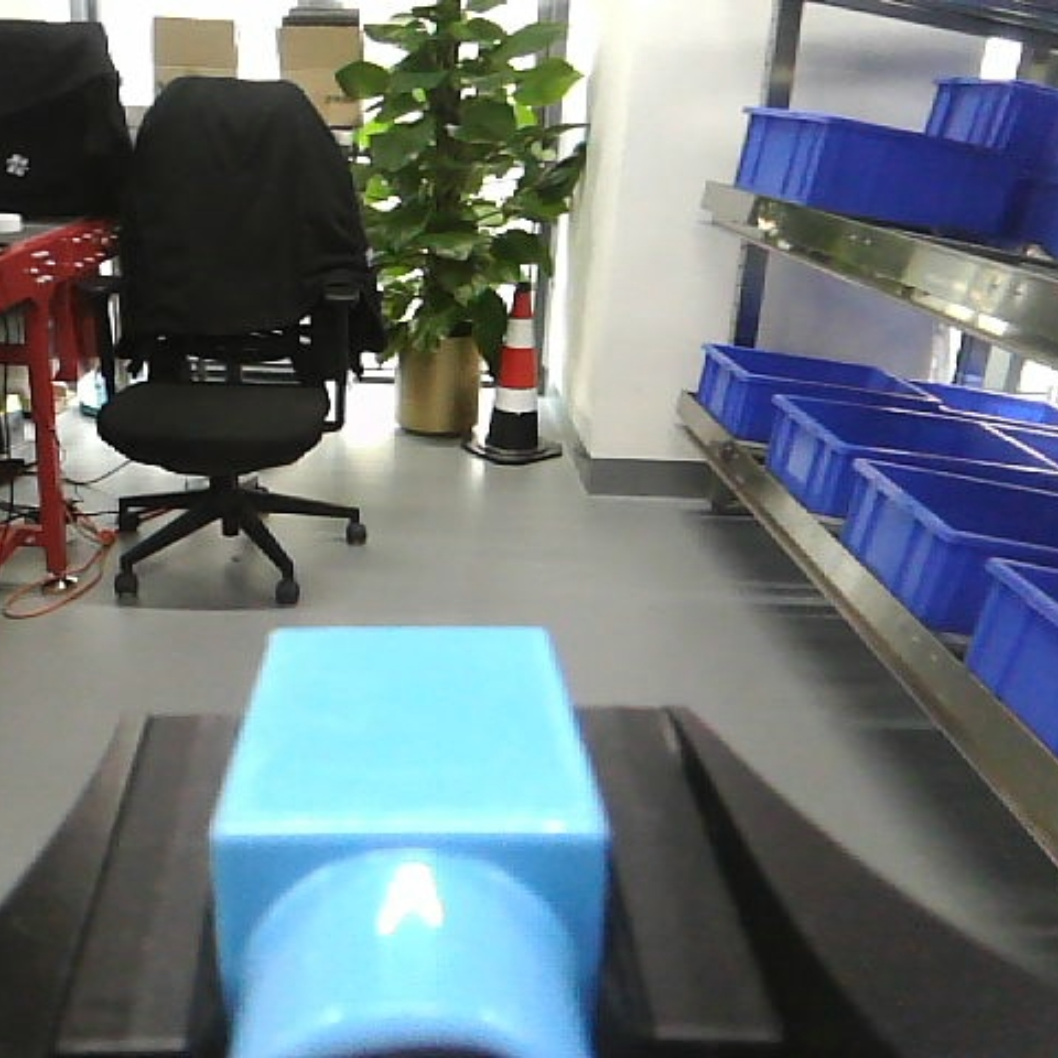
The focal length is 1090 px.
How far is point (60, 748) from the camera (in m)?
1.885
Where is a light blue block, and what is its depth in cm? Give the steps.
Position in the image: (408, 832)
Endpoints: (212, 843), (607, 843)
Size in pixels = 607 - 212 = 395 px
Actual size ≈ 2.8 cm
Distance from the camera = focal length · actual size / size in pixels = 1090 · 2.8 / 395 = 7.7 cm
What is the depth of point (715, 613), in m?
2.385
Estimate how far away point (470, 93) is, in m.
3.142
